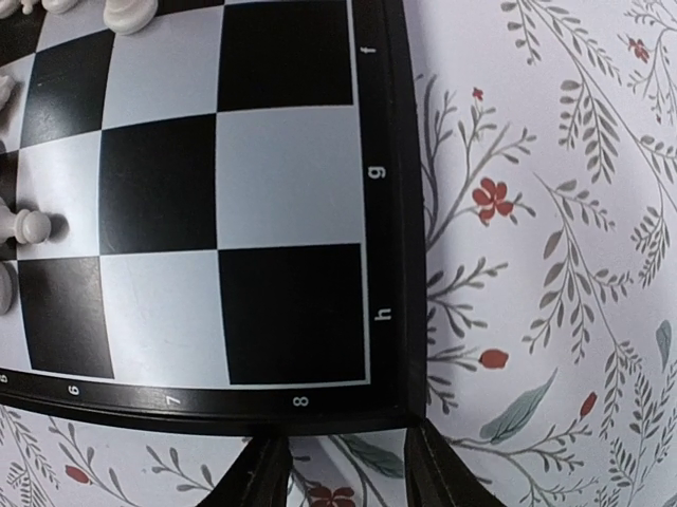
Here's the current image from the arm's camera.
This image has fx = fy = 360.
[request] I'd like to know the distance between the surface at (x=303, y=95) and the surface at (x=437, y=447). (in millimetres) A rough figure will do. Leave out the unit.
[reply] 87
[request] How far apart, point to point, are the surface at (x=304, y=267) and the surface at (x=297, y=126), in millimetres? A rough figure will do. Leave out the unit.
[reply] 31
[request] What distance is the surface at (x=207, y=258) from the camera at, in millimetres? A rough figure will do. Leave out the unit.
[reply] 75
